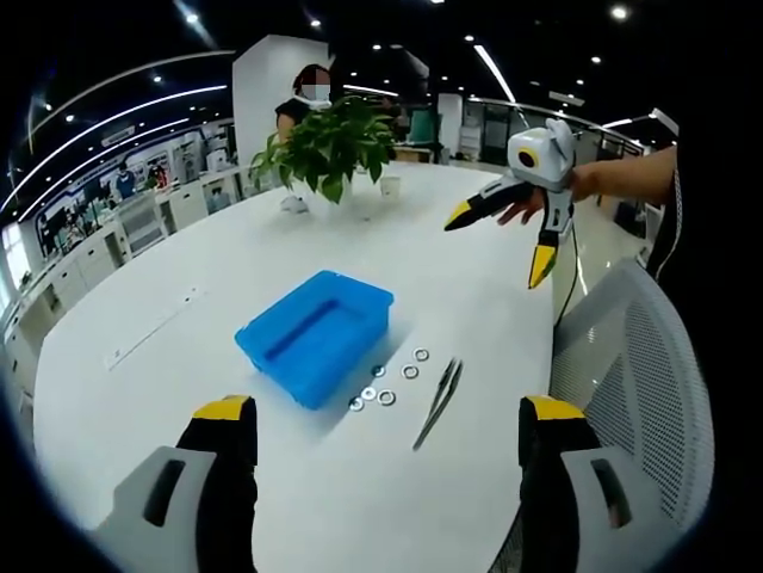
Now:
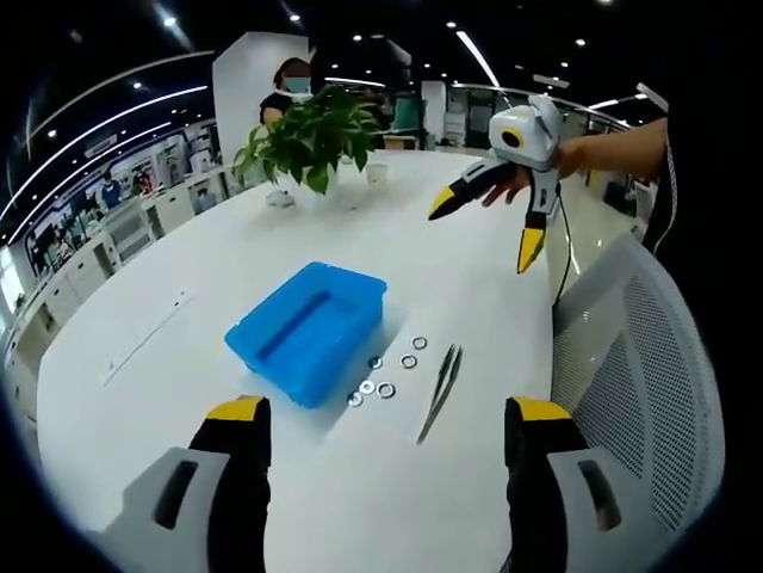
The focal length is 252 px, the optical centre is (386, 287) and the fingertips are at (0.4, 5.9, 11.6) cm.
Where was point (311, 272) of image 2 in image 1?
[321, 280]
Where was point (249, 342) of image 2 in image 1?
[258, 342]
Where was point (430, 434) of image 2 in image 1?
[426, 441]
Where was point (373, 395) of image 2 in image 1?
[374, 402]
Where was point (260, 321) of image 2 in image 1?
[269, 323]
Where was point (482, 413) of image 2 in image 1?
[479, 427]
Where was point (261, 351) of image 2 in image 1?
[270, 351]
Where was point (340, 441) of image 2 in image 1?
[340, 443]
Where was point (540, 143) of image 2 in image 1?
[555, 164]
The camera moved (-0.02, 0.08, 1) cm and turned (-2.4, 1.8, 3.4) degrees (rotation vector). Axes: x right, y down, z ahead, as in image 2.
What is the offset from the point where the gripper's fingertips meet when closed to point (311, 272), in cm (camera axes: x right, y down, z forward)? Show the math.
In image 1: (321, 280)
Lens distortion: small
Corrected for the turn = (321, 280) rotated by (2.4, -1.8, -3.4) degrees = (312, 273)
Disparity in x = 312 − 311 = 1 px, too small to triangulate
Depth ≈ 33.5 cm
Right of the camera ≈ -10.3 cm
Down from the camera ≈ -2.0 cm
From the fingertips = (right, down, depth) − fingertips = (-10.3, -2.0, 33.5) − (0.4, 5.9, 11.6) = (-10.7, -7.9, 21.9) cm
Between the fingers? no
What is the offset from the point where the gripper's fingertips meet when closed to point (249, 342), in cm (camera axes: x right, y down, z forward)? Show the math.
In image 1: (258, 342)
Lens distortion: too large to triangulate
Depth ≈ 26.1 cm
Right of the camera ≈ -16.1 cm
Down from the camera ≈ 6.4 cm
From the fingertips = (right, down, depth) − fingertips = (-16.1, 6.4, 26.1) − (0.4, 5.9, 11.6) = (-16.5, 0.5, 14.5) cm
Between the fingers? no
